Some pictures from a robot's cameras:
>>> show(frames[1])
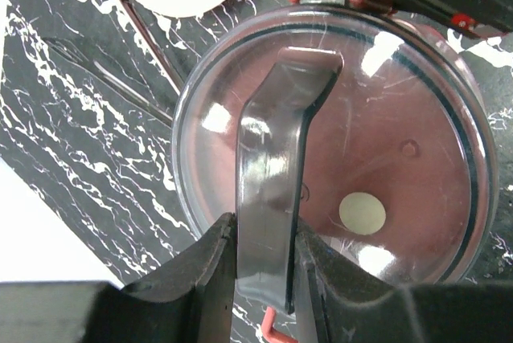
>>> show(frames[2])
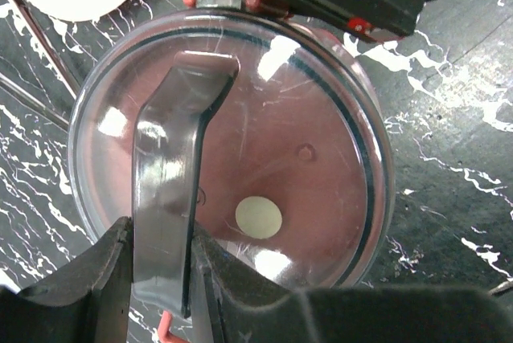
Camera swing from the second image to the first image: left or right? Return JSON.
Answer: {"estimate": "left"}
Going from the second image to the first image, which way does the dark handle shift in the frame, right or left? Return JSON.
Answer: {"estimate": "right"}
